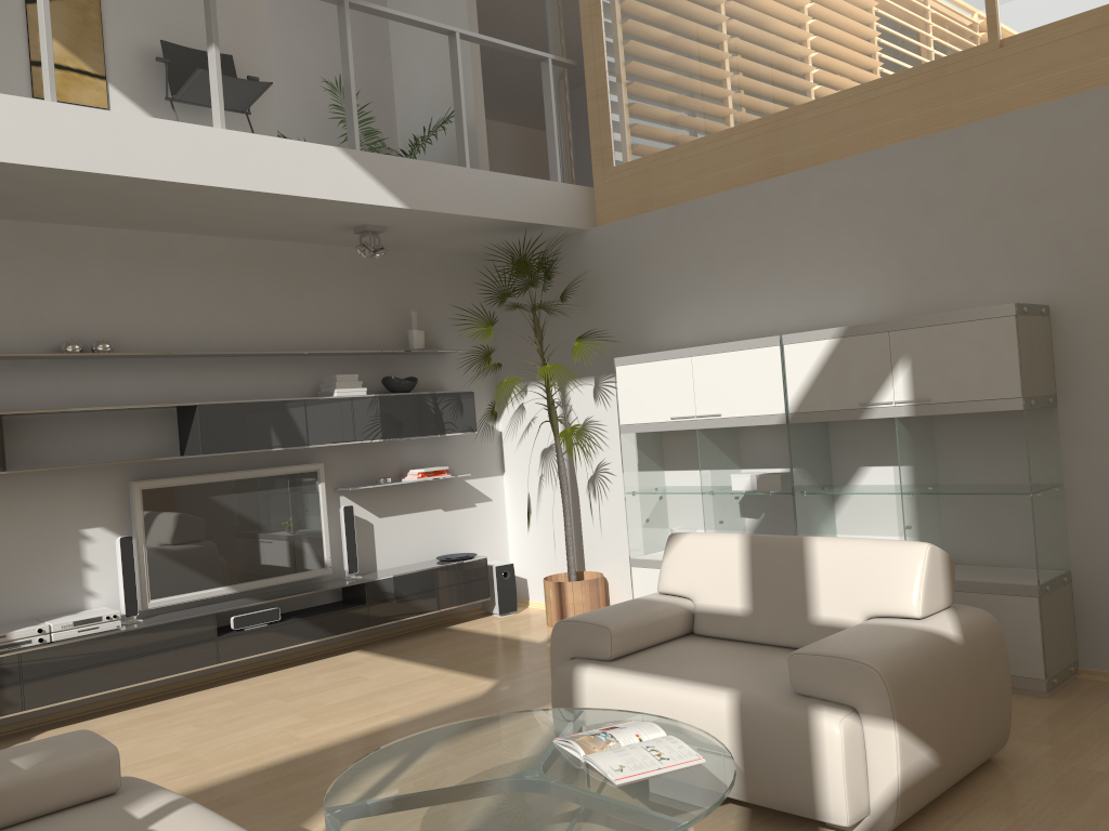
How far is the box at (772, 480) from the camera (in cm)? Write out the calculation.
Endpoints: (756, 482), (792, 482)
Real size ≈ 19.9 cm
Size in the image = 792 - 756 = 36 px
Focal length ≈ 960 px
Distance from the camera = focal length × real size / size in the image = 960 × 19.9 / 36 = 530.7 cm
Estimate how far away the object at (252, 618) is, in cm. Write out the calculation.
Endpoints: (230, 624), (281, 614)
Real size ≈ 30.9 cm
Size in the image = √((281 - 230)² + (624 - 614)²) = 52 px
Distance from the camera = focal length × real size / size in the image = 960 × 30.9 / 52 = 570.5 cm
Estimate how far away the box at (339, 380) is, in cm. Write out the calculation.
Endpoints: (323, 381), (358, 377)
Real size ≈ 23.7 cm
Size in the image = √((358 - 323)² + (381 - 377)²) = 35 px
Distance from the camera = focal length × real size / size in the image = 960 × 23.7 / 35 = 650.1 cm
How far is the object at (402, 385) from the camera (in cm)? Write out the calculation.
Endpoints: (381, 382), (417, 383)
Real size ≈ 24.8 cm
Size in the image = √((417 - 381)² + (383 - 382)²) = 36 px
Distance from the camera = focal length × real size / size in the image = 960 × 24.8 / 36 = 661.3 cm
